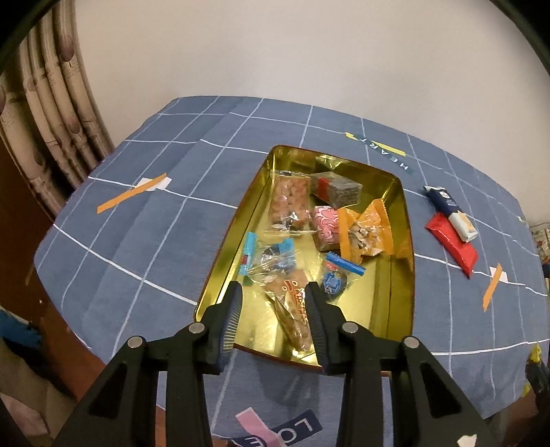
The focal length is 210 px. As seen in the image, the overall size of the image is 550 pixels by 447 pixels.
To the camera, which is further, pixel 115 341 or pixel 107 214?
pixel 107 214

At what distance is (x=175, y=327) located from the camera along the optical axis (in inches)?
7.10

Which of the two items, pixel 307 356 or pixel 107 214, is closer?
pixel 307 356

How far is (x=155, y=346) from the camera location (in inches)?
2.84

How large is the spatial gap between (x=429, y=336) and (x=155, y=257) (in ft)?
1.10

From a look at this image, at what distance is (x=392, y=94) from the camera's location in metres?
0.36

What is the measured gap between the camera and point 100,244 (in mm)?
226

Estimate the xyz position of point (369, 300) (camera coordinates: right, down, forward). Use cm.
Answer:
(10.2, 7.1, 20.3)

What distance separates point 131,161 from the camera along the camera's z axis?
32.5 centimetres

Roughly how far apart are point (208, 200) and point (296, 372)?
228mm

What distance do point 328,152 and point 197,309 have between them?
0.32m

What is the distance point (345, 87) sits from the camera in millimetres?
389

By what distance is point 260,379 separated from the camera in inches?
6.24

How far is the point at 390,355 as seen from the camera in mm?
63

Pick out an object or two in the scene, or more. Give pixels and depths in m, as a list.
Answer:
- orange-print packet (292,311): 0.171 m
- gold tin (400,275): 0.190 m

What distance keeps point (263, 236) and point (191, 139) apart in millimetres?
270

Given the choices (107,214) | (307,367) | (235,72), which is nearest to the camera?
(307,367)

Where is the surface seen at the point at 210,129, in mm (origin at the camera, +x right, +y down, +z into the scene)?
(-128, -209, 376)
